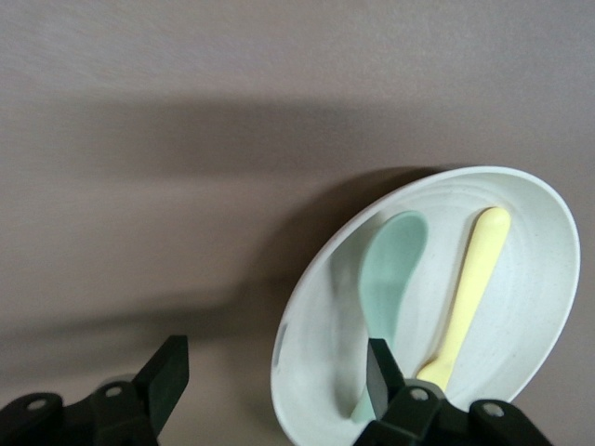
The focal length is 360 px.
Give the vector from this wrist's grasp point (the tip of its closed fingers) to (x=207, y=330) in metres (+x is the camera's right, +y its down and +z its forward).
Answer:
(-0.037, -0.010, 0.019)

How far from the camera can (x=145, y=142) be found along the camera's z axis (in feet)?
0.472

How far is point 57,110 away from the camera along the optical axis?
0.131 meters

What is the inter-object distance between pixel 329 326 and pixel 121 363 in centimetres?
10.8

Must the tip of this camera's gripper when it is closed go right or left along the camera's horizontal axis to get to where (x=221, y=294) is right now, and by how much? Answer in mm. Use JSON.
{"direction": "left", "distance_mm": 29}

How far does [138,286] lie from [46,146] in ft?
0.224

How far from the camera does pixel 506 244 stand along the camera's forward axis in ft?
0.732

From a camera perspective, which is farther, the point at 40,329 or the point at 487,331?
the point at 487,331

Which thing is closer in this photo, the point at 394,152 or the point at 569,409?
the point at 394,152

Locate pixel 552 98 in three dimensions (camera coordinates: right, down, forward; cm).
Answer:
(14.2, -7.2, 20.1)

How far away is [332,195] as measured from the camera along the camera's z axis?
0.179 meters

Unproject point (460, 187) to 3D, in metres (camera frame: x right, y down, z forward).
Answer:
(0.086, -0.021, 0.193)

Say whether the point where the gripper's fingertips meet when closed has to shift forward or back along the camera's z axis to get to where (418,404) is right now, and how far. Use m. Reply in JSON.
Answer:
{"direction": "back", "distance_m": 0.060}

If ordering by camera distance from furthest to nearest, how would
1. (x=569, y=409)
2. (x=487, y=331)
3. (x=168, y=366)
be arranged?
(x=569, y=409) → (x=487, y=331) → (x=168, y=366)

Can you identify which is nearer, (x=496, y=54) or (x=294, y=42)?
(x=294, y=42)

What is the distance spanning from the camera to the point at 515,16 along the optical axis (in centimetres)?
17.6

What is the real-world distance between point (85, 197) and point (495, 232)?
0.209m

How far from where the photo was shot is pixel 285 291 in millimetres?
191

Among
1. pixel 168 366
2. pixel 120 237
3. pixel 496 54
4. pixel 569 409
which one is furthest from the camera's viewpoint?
pixel 569 409

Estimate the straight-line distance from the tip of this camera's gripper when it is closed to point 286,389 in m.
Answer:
0.041

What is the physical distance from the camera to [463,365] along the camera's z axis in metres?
0.250

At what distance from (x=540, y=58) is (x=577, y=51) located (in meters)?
0.025

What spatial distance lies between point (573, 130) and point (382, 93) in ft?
0.437

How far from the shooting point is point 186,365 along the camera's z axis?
0.153 meters

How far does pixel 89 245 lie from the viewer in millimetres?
151

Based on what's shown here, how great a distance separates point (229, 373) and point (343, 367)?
69mm

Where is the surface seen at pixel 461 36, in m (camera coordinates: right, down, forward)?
(0.077, -0.091, 0.171)
